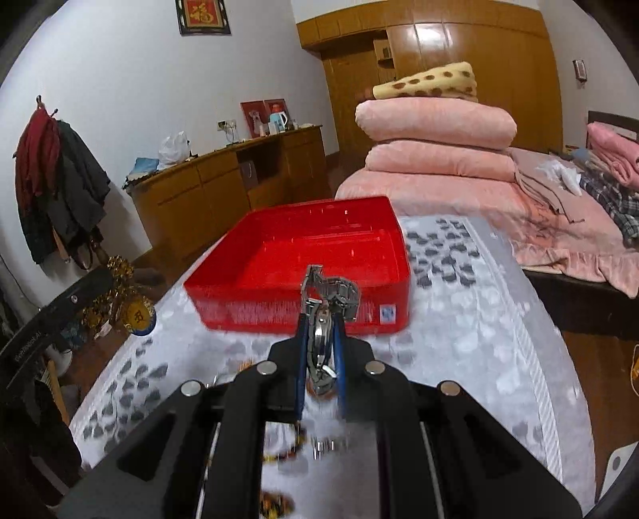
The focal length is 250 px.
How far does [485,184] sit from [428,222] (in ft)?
1.765

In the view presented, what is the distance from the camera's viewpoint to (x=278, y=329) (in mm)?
253

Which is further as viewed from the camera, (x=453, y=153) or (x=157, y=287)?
(x=157, y=287)

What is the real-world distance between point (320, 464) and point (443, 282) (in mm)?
244

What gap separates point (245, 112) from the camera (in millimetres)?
2203

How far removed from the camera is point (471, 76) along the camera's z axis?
1.985 ft

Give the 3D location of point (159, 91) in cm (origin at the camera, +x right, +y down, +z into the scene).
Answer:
(-135.4, -144.6, 135.5)

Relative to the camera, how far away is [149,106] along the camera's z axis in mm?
1332

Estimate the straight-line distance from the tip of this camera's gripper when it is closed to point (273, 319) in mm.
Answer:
128

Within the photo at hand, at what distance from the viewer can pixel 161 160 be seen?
4.521 feet

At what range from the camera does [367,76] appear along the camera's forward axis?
2.912 meters

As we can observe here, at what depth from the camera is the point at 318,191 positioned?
2349mm

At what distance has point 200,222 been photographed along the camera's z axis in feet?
5.197

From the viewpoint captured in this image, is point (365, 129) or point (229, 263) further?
point (365, 129)

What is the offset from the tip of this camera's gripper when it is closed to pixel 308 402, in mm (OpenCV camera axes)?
(-11, 84, 57)

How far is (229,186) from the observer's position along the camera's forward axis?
174.2cm

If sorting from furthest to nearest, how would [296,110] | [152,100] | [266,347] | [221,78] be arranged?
1. [296,110]
2. [221,78]
3. [152,100]
4. [266,347]

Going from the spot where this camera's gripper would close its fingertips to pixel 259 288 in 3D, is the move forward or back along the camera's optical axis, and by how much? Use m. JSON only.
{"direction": "forward", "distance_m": 0.095}

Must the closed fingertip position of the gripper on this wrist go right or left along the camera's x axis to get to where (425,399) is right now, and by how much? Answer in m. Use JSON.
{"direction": "right", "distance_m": 0.034}

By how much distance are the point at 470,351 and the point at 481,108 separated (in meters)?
0.900

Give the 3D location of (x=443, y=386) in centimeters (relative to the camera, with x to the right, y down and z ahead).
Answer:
(4.1, 4.1, 6.6)

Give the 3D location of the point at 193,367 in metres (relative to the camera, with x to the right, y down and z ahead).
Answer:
(-0.142, 0.118, 0.232)

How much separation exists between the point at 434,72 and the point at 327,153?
315.6cm

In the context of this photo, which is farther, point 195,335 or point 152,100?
point 152,100

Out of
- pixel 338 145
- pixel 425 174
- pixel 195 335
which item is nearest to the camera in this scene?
pixel 195 335

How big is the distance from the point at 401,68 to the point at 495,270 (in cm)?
331.0

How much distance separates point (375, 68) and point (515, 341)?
13.139 feet
